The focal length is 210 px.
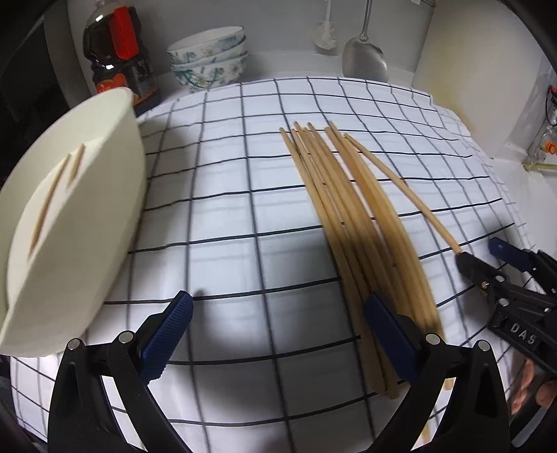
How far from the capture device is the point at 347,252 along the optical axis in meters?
0.135

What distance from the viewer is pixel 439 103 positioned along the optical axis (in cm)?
29.8

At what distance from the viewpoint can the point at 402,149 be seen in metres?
0.200

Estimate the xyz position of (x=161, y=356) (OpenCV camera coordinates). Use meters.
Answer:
(-0.048, 0.050, 0.067)

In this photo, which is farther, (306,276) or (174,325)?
(306,276)

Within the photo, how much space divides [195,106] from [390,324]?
28.9 cm

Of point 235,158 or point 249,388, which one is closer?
point 249,388

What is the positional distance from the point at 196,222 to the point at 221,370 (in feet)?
0.331

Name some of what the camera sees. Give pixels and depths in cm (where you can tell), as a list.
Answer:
- dark sauce bottle (118, 52)
- cream oval bowl (104, 216): 9.0 cm

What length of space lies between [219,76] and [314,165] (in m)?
0.198

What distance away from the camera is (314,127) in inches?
8.13

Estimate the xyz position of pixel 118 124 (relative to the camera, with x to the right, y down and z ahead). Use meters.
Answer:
(-0.093, -0.063, 0.086)

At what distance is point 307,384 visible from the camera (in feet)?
0.311

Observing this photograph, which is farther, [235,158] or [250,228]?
[235,158]

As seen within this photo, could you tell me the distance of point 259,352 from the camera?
10.4cm

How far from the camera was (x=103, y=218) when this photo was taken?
89 mm

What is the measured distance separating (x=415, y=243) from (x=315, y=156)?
11.2cm

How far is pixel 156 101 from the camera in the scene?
0.256 metres
